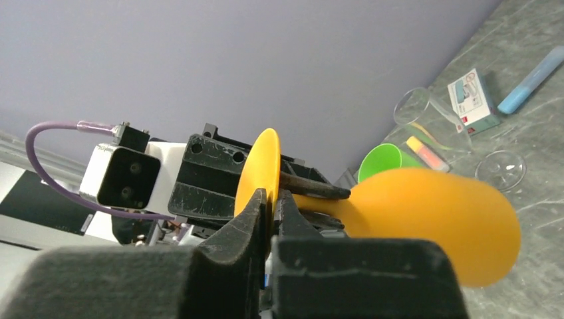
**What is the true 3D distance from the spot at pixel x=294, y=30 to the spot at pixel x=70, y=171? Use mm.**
575 millimetres.

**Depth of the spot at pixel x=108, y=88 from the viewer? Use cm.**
58 centimetres.

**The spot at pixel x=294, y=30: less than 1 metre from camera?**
Yes.

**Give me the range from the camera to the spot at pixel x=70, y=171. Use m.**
0.63 metres.

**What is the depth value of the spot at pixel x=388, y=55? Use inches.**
24 inches.

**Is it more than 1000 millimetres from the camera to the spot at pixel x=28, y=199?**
Yes.

